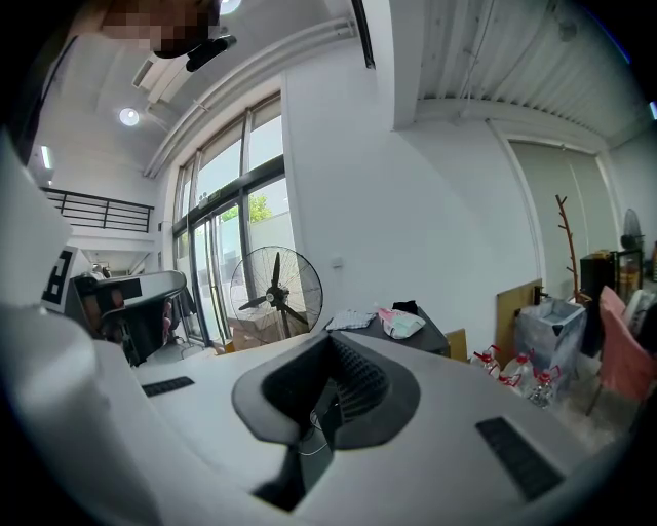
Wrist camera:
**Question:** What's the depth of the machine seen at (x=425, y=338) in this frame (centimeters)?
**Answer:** 55.8

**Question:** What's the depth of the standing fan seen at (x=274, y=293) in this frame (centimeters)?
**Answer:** 126.8

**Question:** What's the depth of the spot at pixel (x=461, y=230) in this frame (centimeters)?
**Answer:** 113.2

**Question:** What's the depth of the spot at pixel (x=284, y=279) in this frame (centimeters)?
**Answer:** 136.9

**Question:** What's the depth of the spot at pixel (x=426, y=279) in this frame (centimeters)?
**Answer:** 123.3

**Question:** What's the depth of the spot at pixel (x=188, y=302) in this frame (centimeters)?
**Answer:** 255.6

